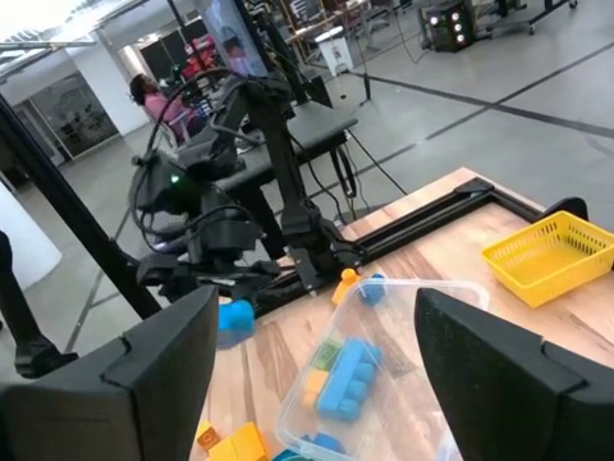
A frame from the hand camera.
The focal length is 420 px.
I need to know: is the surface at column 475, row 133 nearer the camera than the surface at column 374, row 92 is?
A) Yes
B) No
A)
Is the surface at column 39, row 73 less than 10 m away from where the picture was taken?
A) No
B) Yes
B)
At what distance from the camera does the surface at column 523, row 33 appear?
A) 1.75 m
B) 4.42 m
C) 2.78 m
B)
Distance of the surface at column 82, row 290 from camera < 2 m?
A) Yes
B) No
B)
